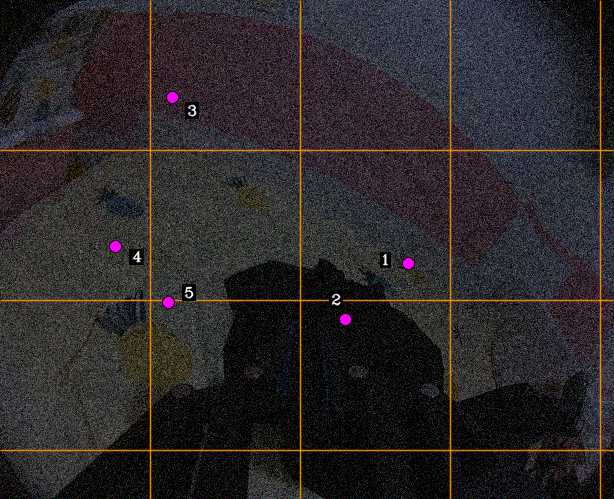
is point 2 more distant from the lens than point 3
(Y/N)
N

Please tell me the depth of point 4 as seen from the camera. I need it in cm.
35.0

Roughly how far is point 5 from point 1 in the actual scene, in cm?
93.7

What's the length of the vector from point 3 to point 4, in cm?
62.4

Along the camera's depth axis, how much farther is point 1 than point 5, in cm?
63.6

